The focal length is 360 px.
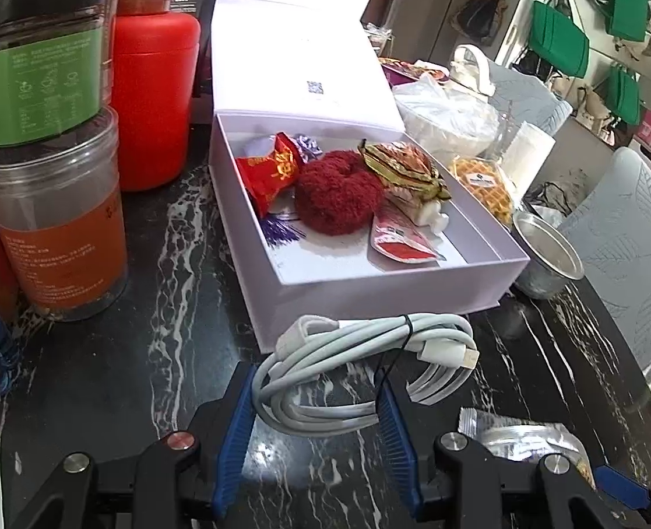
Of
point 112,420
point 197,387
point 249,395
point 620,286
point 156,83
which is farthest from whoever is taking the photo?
point 620,286

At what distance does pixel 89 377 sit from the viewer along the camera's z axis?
0.526 feet

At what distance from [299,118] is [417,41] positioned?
3.289m

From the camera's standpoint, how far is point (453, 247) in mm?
347

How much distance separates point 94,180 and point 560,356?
15.20 inches

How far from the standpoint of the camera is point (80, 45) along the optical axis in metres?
0.106

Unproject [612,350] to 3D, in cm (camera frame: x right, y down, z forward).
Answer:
(34.3, 9.6, 31.5)

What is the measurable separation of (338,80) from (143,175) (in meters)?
0.247

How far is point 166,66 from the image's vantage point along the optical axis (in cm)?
22.3

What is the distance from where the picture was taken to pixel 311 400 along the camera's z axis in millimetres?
194

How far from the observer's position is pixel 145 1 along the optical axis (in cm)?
19.2

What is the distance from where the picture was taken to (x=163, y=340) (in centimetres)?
19.4

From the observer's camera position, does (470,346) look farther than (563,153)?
No

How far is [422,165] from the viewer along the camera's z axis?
309 mm

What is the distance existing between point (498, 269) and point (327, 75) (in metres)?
0.286

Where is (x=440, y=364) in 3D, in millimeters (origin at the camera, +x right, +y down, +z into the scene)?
(37, 32, 109)

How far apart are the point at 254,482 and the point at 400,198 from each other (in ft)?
0.841

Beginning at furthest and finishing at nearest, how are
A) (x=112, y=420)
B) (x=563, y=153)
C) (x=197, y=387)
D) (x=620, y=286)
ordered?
(x=563, y=153) > (x=620, y=286) > (x=197, y=387) > (x=112, y=420)

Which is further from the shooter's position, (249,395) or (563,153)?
(563,153)

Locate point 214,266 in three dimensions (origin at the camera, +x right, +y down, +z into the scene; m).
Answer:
(-0.080, 0.001, 0.248)

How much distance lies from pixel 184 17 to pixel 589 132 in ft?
8.065

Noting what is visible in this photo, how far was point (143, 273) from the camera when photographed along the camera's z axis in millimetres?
224
